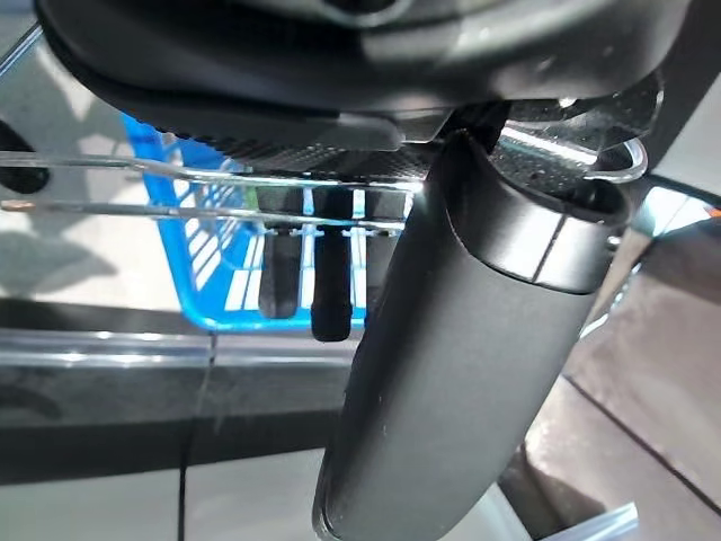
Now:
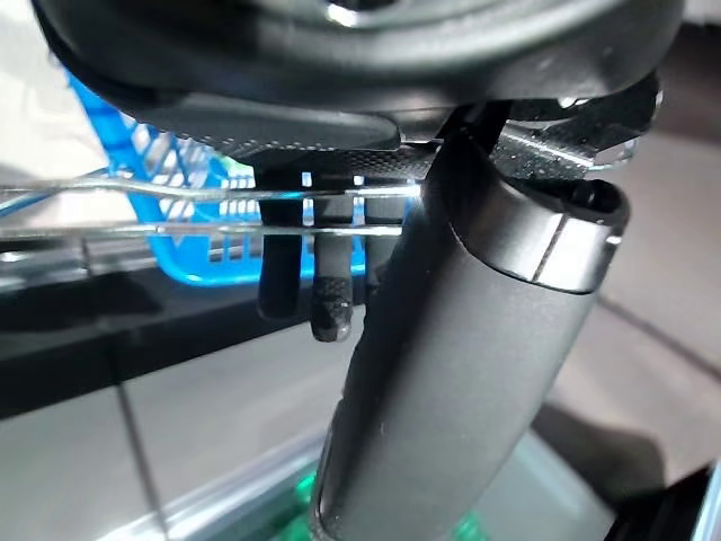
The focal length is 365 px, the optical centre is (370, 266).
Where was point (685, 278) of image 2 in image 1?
out of view
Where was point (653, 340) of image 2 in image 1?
out of view
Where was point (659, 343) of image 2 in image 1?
out of view
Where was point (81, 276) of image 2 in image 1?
[204, 360]
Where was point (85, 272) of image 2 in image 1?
[208, 357]
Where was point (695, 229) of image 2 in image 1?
out of view
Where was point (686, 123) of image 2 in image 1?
out of view
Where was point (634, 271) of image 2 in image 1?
out of view
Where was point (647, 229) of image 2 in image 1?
out of view
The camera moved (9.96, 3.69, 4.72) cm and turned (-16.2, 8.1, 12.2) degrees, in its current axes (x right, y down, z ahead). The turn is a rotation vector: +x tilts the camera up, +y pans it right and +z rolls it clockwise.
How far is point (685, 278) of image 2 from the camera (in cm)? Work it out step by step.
Match in image 1: out of view, so can't triangulate
Estimated depth: about 79.5 cm
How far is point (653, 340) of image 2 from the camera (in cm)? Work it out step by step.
Match in image 1: out of view, so can't triangulate
Estimated depth: about 87.2 cm
